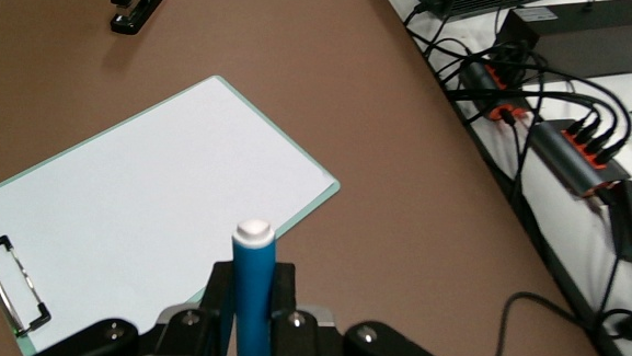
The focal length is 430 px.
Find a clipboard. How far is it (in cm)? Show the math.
Position in the image: (119, 225)
Edges: (3, 292), (295, 144)
Span in the image = √((295 - 3)² + (292 - 144)²) = 327 px
Real span ≈ 30.3 cm
Depth = focal length · real span / span in the image = 430 · 30.3 / 327 = 39.8 cm
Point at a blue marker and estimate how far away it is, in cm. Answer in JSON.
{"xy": [253, 238], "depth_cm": 15.4}
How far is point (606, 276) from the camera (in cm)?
41.2
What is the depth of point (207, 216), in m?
0.413
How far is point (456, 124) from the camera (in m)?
0.520
